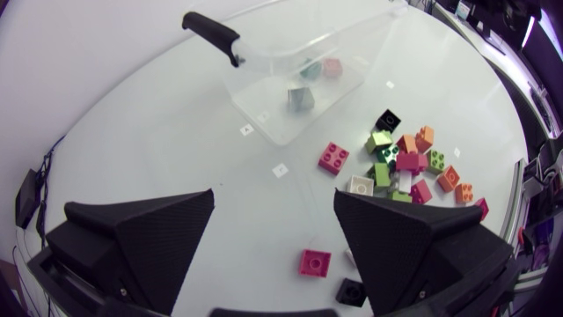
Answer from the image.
Can you tell if the spot at <164, 91> is more than 90 centimetres away from the camera? Answer in JSON.
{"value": false}
From where this photo was taken, how far away is the spot at <112, 81>? Use centimetres. Answer in JSON.
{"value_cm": 40.4}
Ranking the spot at <152, 210> and the spot at <204, 121> by distance from the camera, which comes out farther? Answer in JSON.
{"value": "spot at <204, 121>"}
Tell me the distance between the camera and the spot at <381, 54>. Use centimetres. Answer in JSON.
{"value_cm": 39.0}
What's the range from the camera to the spot at <283, 67>? Use centimetres. Answer in JSON.
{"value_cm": 12.8}
Depth to the spot at <157, 187>, please. Use centimetres. Answer in JSON.
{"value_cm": 27.1}
